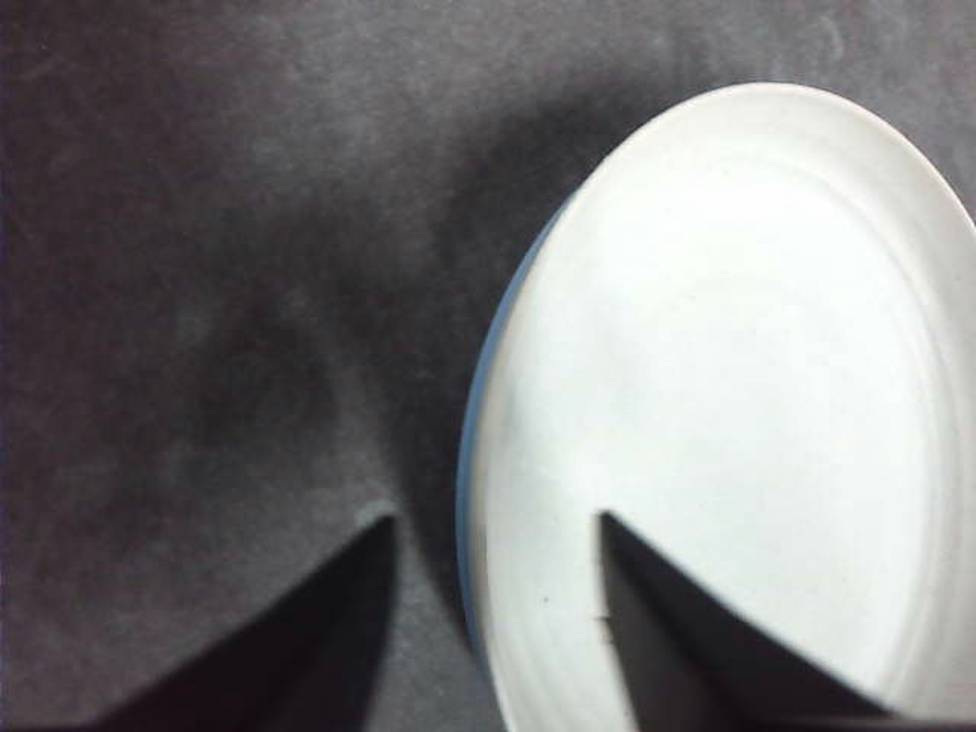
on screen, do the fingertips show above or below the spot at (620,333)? below
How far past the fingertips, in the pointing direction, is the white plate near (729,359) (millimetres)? approximately 80 mm
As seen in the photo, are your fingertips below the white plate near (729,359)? yes
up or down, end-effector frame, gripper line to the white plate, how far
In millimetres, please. 4 mm up
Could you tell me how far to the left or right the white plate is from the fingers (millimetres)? 64 mm right
